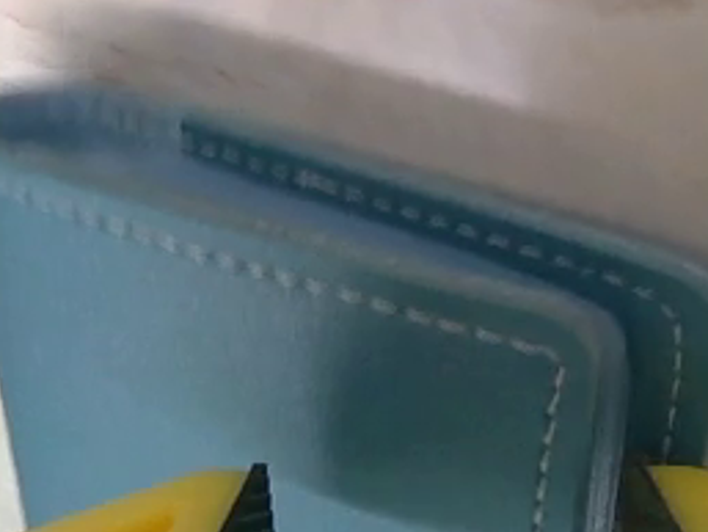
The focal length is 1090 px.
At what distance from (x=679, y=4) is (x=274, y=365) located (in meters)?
0.048

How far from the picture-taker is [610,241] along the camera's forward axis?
9.1 centimetres

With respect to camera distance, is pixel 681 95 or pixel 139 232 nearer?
pixel 681 95

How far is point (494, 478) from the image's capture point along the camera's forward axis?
0.093m

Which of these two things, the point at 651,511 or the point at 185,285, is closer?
the point at 651,511

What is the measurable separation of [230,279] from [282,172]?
1.3cm

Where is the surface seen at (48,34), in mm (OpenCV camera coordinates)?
(-34, -26, 121)

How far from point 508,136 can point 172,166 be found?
0.037 meters

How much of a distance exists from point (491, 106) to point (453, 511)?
35mm

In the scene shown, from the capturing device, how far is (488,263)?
0.094 m

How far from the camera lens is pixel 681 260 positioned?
0.293 ft

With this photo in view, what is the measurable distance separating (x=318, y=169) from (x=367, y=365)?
20mm

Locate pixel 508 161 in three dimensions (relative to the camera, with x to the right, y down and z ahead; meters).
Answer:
(0.014, -0.009, 0.095)

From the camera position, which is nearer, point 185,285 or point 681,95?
point 681,95

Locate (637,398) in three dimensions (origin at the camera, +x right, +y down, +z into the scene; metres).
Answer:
(0.024, 0.011, 0.093)

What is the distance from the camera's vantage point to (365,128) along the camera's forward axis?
102mm

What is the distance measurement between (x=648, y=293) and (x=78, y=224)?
0.055m

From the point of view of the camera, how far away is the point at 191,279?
10.3 cm

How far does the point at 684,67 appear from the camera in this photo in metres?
0.082

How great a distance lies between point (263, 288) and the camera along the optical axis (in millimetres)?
98

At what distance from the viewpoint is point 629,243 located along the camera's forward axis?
0.297ft
